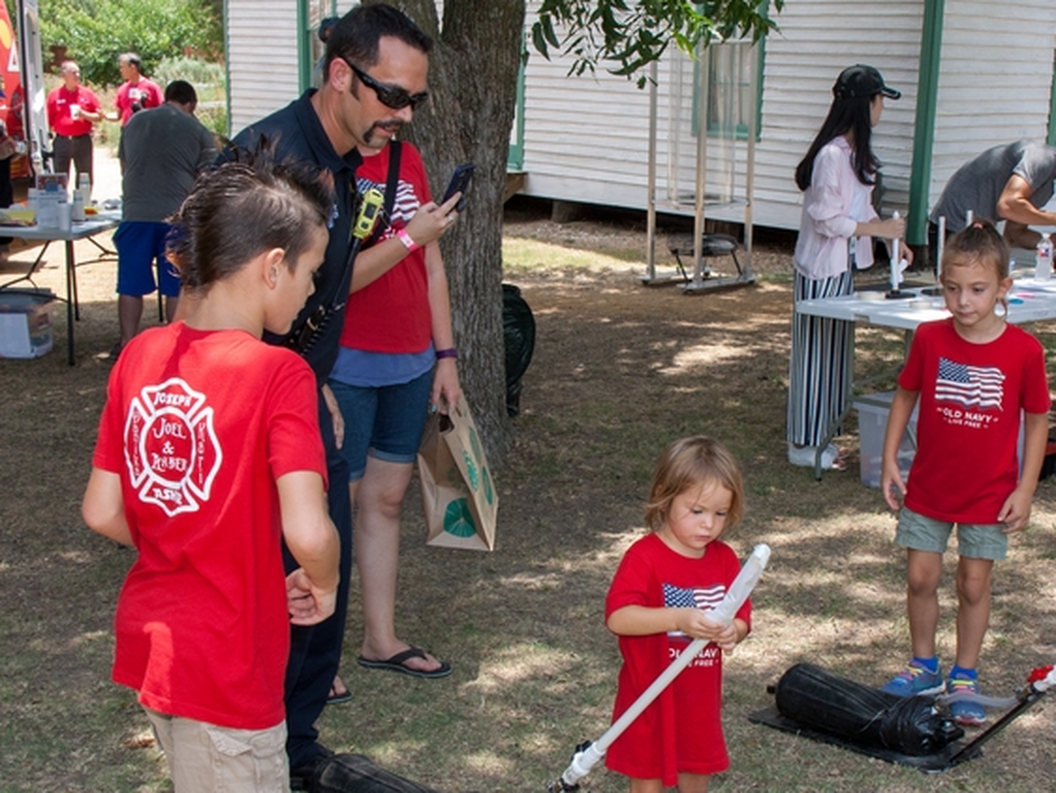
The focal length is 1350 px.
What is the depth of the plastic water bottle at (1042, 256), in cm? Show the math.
Edge pixels: (1044, 234), (1043, 279)
True span ≈ 23.4 cm
Span in the image = √((1044 - 1043)² + (279 - 234)²) = 45 px
Depth = focal length × true span / span in the image = 1350 × 23.4 / 45 = 702.0 cm
